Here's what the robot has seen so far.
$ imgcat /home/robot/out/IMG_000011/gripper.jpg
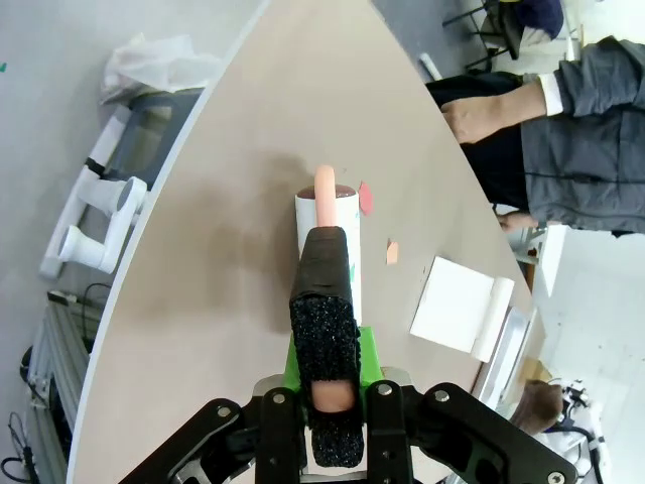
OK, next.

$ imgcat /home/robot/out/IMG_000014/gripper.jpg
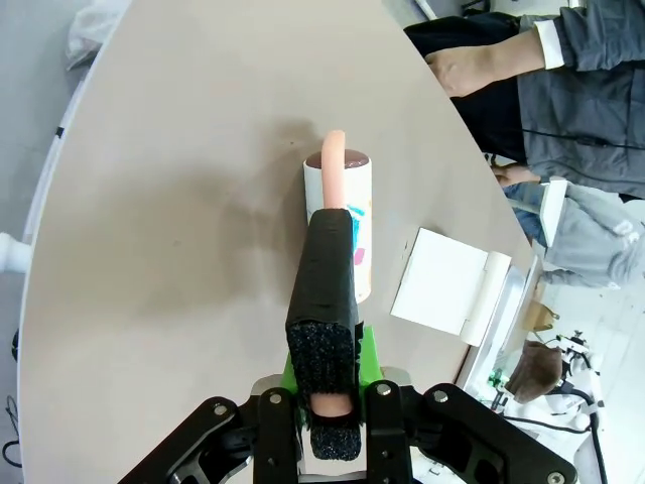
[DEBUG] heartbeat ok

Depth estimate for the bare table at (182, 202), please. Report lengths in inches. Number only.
7.2
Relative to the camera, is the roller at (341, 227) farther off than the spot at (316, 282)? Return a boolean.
True
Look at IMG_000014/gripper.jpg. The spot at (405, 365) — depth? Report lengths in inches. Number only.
19.1
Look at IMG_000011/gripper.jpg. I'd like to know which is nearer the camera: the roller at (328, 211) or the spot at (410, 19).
roller at (328, 211)
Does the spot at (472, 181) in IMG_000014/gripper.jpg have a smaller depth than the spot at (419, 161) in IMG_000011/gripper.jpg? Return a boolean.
False
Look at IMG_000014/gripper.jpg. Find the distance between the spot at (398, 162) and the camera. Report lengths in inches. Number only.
12.8
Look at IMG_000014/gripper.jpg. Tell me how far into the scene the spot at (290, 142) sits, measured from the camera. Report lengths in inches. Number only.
8.9
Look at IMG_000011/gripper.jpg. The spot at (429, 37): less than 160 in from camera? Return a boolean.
True
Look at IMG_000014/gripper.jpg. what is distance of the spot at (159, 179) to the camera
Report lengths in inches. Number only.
6.6
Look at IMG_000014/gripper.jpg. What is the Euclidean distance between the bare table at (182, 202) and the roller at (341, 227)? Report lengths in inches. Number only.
3.6
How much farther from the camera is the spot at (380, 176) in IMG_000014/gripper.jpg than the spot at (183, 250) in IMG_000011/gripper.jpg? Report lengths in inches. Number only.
4.3
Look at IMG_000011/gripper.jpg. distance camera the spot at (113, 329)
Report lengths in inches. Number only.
7.0
